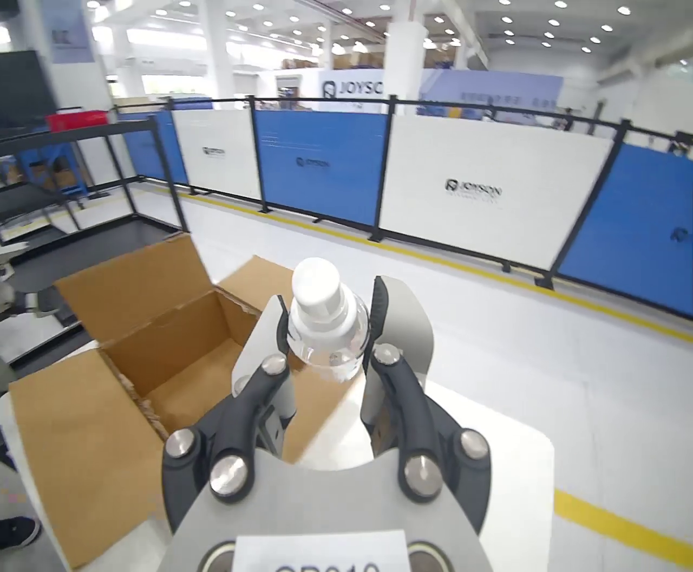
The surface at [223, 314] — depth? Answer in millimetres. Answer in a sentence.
Seen from the camera, the surface at [223, 314] lies at a depth of 592 millimetres.
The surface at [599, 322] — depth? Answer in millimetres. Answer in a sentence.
Seen from the camera, the surface at [599, 322] lies at a depth of 1625 millimetres.
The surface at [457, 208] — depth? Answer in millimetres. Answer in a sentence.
Seen from the camera, the surface at [457, 208] lies at a depth of 2161 millimetres.
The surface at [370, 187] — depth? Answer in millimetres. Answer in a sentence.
Seen from the camera, the surface at [370, 187] lies at a depth of 2435 millimetres.
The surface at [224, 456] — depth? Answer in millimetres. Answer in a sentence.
Seen from the camera, the surface at [224, 456] lies at a depth of 63 millimetres.
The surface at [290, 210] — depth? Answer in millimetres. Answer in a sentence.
Seen from the camera, the surface at [290, 210] lies at a depth of 2967 millimetres.
